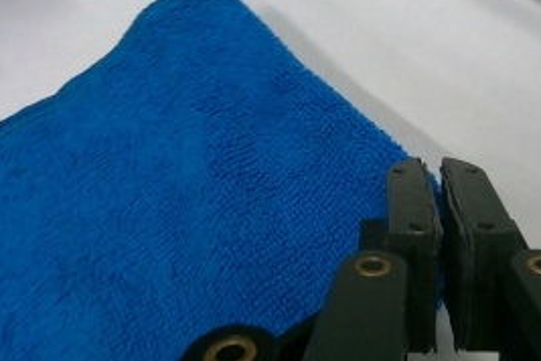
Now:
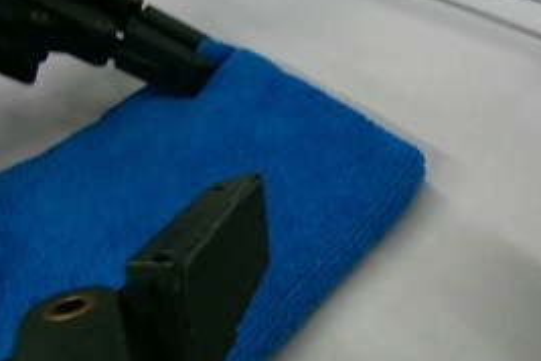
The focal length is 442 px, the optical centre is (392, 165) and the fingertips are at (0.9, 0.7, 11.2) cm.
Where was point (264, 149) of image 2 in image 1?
[264, 180]
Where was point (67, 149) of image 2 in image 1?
[17, 132]
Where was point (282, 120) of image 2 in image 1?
[291, 140]
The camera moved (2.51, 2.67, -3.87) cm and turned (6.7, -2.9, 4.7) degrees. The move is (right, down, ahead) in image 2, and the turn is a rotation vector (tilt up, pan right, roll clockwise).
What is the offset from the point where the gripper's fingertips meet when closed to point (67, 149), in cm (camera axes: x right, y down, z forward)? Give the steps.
Same point in image 1: (17, 132)
Lens distortion: small
Without the rotation = (17, 132) rotated by (-6.7, 2.9, -4.7) degrees = (54, 213)
Parallax in y = 213 - 149 = 64 px
Pixels from centre = 213 - 165 = 48 px
Depth = (focal length * move down - pixels from centre * move ahead) / parallax = (442 * 2.67 - 48 * (-3.87)) / 64 = (1180.14 - (-185.76)) / 64 = 1365.9 / 64 = 21.3 cm
Right of the camera ≈ -15.8 cm
Down from the camera ≈ -0.8 cm
Offset = (right, down, depth) - fingertips = (-15.8, -0.8, 21.3) - (0.9, 0.7, 11.2) = (-16.7, -1.5, 10.1) cm
Between the fingers? no
